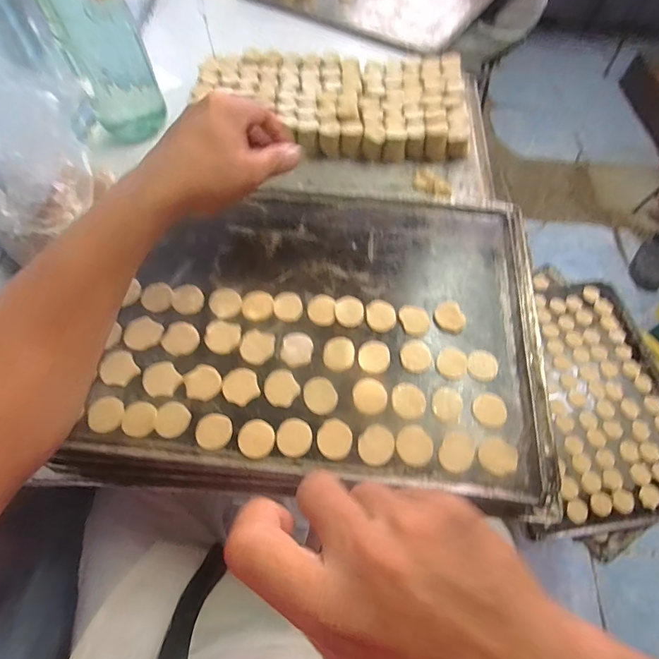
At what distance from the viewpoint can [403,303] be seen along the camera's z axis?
409 mm

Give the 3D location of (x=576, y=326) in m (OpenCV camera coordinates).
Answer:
(0.467, -0.004, 0.766)

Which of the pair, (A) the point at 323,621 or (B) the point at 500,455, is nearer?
(A) the point at 323,621

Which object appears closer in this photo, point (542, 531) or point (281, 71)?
point (542, 531)

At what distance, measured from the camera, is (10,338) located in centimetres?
23.9

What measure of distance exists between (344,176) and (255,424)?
1.369 feet

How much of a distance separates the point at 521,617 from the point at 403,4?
105.4cm

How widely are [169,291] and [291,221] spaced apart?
15.5 cm

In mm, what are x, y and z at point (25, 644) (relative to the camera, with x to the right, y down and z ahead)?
(-411, 426, 515)

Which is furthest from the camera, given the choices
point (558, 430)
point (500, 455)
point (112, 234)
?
point (558, 430)

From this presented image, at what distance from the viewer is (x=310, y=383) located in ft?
1.18

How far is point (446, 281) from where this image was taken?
42.4cm

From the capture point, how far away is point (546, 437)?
0.35 m

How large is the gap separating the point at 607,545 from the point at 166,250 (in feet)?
2.41

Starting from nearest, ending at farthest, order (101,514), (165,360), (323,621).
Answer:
(323,621) → (165,360) → (101,514)

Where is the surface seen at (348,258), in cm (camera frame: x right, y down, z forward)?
(2.0, -7.4, 43.7)

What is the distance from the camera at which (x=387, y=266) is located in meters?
0.43

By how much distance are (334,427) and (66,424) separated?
7.83 inches

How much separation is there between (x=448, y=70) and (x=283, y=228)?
43.0 cm

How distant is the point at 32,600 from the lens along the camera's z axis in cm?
53.7

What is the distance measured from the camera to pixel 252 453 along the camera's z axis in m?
0.33

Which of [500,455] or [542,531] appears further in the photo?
[542,531]

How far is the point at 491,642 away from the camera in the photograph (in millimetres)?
143
